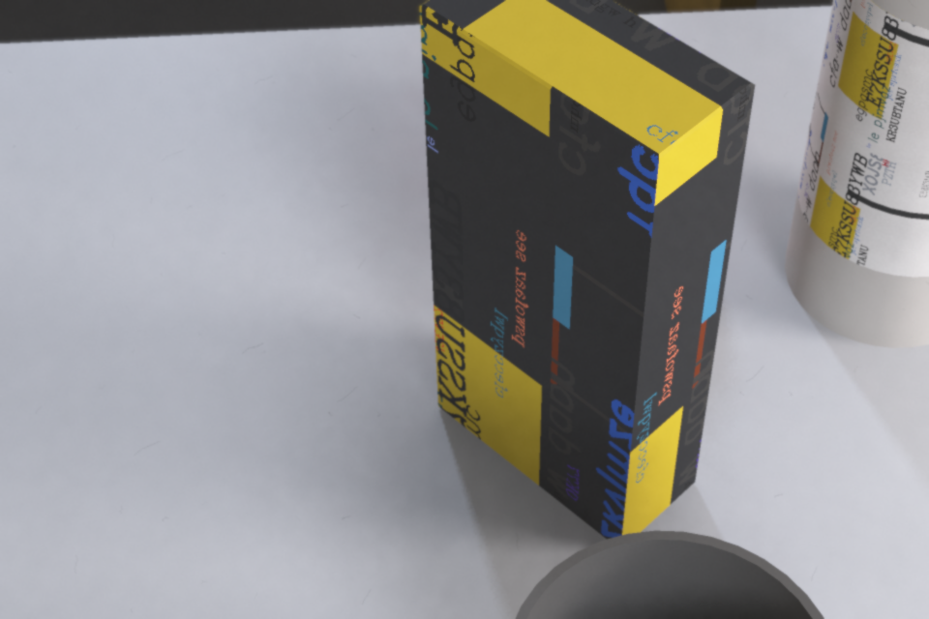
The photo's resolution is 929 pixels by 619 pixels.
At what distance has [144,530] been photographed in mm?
587

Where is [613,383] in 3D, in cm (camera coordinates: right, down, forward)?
(4.5, 2.3, 51.8)

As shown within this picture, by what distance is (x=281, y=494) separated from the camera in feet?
1.954

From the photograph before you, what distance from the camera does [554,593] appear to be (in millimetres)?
478

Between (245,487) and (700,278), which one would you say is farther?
(245,487)

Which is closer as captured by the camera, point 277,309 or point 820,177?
point 820,177

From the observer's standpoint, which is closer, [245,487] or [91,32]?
[245,487]

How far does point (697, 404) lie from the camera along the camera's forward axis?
55.5 centimetres

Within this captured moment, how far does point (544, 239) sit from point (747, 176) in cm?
21.8

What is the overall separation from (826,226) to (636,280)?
0.157 metres

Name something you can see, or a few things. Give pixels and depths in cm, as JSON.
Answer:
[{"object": "box", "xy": [580, 242], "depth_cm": 48.6}]

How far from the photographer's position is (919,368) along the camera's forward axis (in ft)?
2.059

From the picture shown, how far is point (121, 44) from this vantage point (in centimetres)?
75.4

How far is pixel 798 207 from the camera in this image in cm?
63.0

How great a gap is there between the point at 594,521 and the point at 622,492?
3.0 centimetres

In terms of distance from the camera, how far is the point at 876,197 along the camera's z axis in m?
0.581

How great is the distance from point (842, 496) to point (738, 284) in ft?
0.335

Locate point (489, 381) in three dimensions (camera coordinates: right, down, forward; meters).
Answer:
(0.008, 0.025, 0.578)
